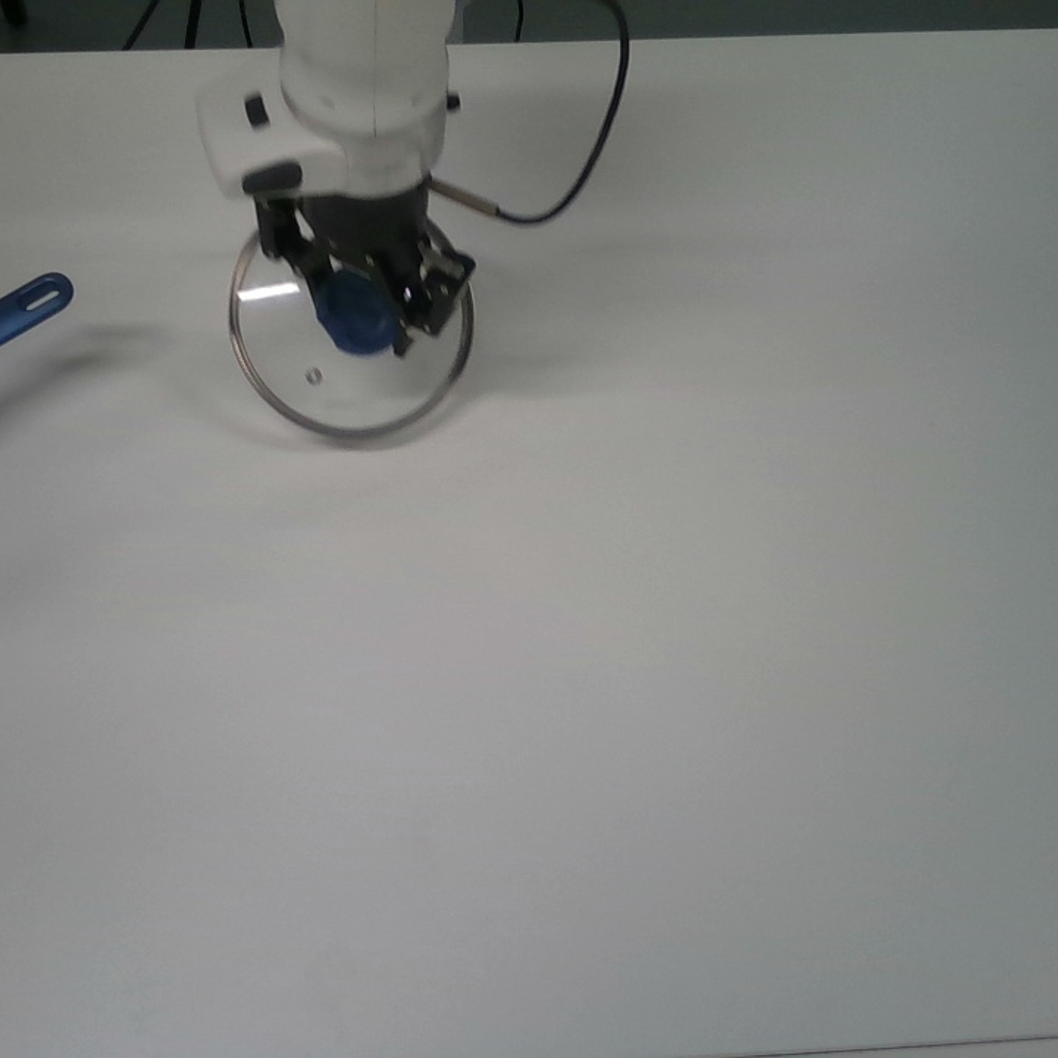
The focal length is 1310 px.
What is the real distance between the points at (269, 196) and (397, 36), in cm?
20.8
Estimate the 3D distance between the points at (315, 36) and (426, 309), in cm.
22.4
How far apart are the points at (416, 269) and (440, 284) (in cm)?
4.5
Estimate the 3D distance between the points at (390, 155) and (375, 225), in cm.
6.3
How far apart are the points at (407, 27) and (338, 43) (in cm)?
3.3
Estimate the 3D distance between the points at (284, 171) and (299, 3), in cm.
9.7
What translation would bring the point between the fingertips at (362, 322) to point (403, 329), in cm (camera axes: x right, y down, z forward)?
3.0, 1.0, -3.4
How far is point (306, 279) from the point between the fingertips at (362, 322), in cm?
4.8
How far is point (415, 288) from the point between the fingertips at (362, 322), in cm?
6.2
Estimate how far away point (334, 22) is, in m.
0.598
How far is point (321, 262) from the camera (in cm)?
81.2
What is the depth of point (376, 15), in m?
0.593
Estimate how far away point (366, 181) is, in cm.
69.1
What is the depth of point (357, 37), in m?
0.603
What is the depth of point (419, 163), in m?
0.698
